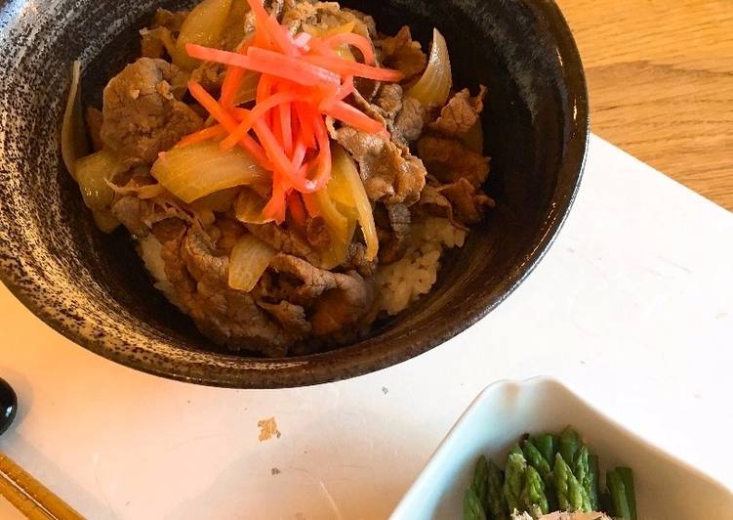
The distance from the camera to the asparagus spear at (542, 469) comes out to 35.0 cm.
